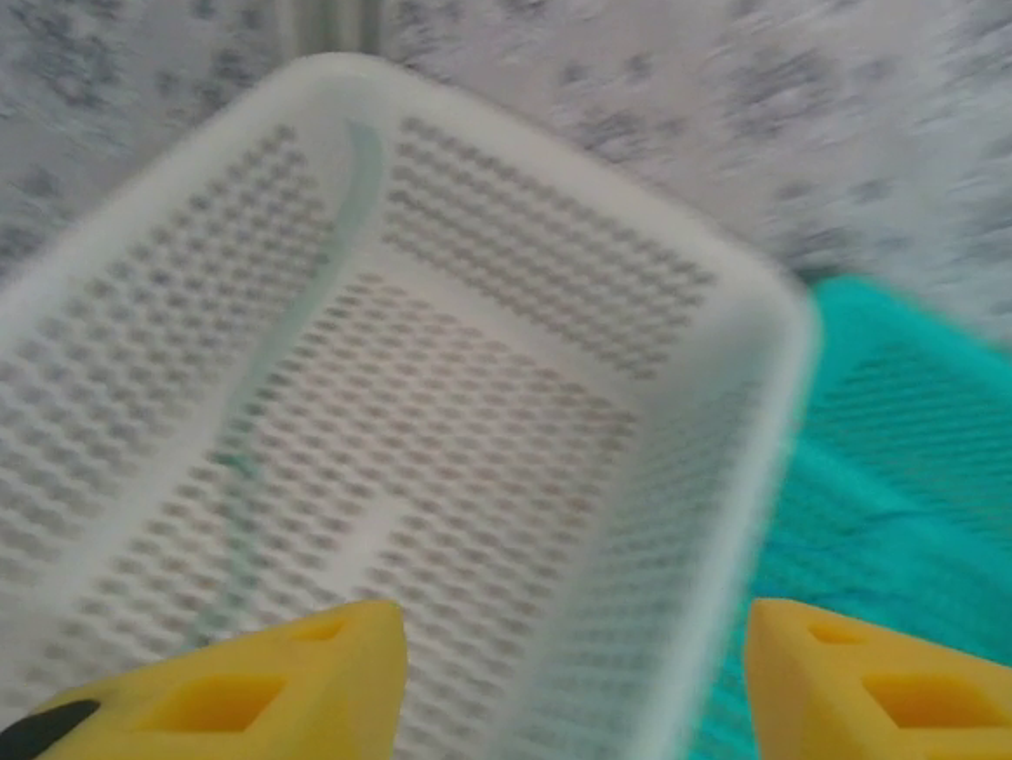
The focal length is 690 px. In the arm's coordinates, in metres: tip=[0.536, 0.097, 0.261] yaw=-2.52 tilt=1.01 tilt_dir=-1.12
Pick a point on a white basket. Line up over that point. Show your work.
White basket: at (508, 376)
Spot straight below the gripper: (430, 737)
Error right in the image ≈ 0.023 m
Error up in the image ≈ 0.176 m
Image right, in the arm's axes = (cos(yaw), sin(yaw)) = (cos(-2.52), sin(-2.52)) = (-0.813, -0.582)
Image up, in the arm's axes = (-sin(yaw), cos(yaw)) = (0.582, -0.813)
Move = error right × image right + error up × image up = 0.023 × (-0.813, -0.582) + 0.176 × (0.582, -0.813) = (0.084, -0.156) m
Goal = tip + move = (0.536, 0.097) + (0.084, -0.156) = (0.620, -0.059) m
Distance to move = √(0.084² + (-0.156)²) = 0.177 m
Lined up before the move (within 0.02 m)? 0.177 ≥ 0.02, so no
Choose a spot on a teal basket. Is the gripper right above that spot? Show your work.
Teal basket: at (945, 510)
Spot straight below the gripper: (430, 737)
Error right in the image ≈ 0.275 m
Error up in the image ≈ 0.120 m
Image right, in the arm's axes = (cos(yaw), sin(yaw)) = (cos(-2.52), sin(-2.52)) = (-0.813, -0.582)
Image up, in the arm's axes = (-sin(yaw), cos(yaw)) = (0.582, -0.813)
Move = error right × image right + error up × image up = 0.275 × (-0.813, -0.582) + 0.120 × (0.582, -0.813) = (-0.154, -0.258) m
Goal = tip + move = (0.536, 0.097) + (-0.154, -0.258) = (0.382, -0.161) m
Distance to move = √((-0.154)² + (-0.258)²) = 0.300 m
Lined up (within 0.02 m)? 0.300 ≥ 0.02, so no
